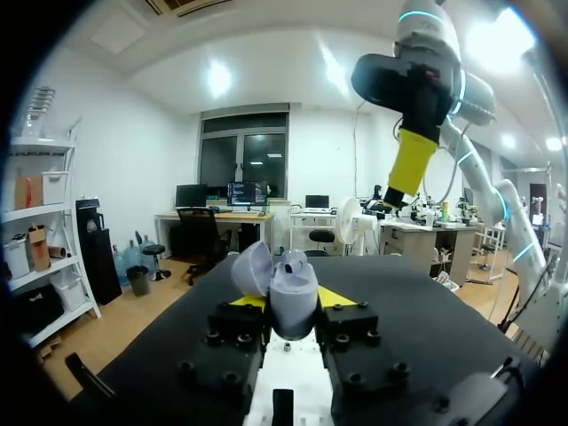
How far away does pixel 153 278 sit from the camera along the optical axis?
68.02 inches

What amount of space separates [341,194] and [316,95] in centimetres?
159.3

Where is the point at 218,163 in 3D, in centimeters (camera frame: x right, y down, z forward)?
(-129.5, -93.9, 301.7)

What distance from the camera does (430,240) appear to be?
1259 millimetres

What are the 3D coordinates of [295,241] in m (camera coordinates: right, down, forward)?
(0.036, 0.332, 2.501)

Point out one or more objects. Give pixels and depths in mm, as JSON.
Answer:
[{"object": "lavender earbud case", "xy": [292, 294], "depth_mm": 86}]

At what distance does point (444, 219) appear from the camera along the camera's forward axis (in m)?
1.352

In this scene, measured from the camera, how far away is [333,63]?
5.093 feet

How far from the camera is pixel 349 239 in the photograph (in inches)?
47.85

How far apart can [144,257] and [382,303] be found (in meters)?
2.386

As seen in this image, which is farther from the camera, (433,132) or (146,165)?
(146,165)

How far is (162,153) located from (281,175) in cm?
196.5

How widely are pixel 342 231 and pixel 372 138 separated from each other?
2181 millimetres

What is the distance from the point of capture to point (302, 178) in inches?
110.62

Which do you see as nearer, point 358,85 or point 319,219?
point 358,85

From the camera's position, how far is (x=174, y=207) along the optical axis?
262.3 cm

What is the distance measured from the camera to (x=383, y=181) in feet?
8.440

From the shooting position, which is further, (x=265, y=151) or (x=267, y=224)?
(x=265, y=151)
